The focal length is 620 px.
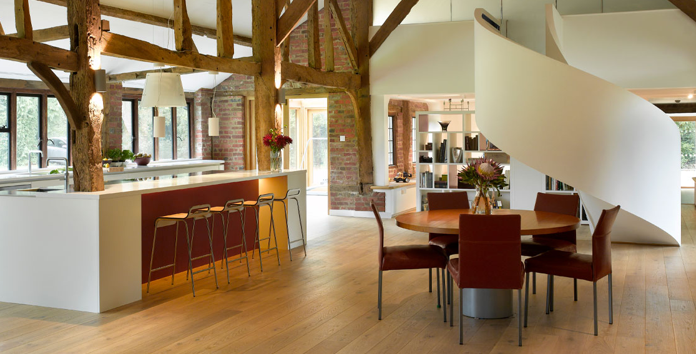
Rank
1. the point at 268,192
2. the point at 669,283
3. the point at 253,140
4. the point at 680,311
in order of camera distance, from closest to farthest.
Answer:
the point at 680,311 < the point at 669,283 < the point at 268,192 < the point at 253,140

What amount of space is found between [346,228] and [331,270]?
9.97ft

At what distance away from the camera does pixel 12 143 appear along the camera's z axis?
376 inches

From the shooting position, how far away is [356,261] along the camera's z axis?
6852mm

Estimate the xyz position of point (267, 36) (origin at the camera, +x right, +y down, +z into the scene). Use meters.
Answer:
(-1.02, -1.78, 7.79)

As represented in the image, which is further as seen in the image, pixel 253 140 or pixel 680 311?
pixel 253 140

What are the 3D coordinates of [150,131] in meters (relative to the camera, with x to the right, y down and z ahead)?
(-3.89, -0.90, 12.12)

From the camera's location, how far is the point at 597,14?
9.22 metres

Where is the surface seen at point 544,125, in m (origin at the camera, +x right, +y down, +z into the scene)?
(2.02, -0.53, 6.30)

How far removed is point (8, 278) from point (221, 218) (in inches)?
86.4

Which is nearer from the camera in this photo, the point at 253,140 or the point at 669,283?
the point at 669,283

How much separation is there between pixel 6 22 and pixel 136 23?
184 centimetres

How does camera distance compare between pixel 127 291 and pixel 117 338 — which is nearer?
pixel 117 338

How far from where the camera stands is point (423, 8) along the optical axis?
34.3ft

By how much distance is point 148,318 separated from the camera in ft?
15.7

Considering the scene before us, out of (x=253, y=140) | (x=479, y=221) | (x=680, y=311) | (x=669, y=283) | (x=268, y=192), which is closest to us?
(x=479, y=221)

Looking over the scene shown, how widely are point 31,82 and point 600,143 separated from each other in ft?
27.6

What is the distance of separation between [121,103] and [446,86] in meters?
5.80

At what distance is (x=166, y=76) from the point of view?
726 centimetres

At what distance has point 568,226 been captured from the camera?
14.6 feet

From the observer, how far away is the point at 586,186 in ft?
20.7

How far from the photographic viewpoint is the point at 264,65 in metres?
7.82

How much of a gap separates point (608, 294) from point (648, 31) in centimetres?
548
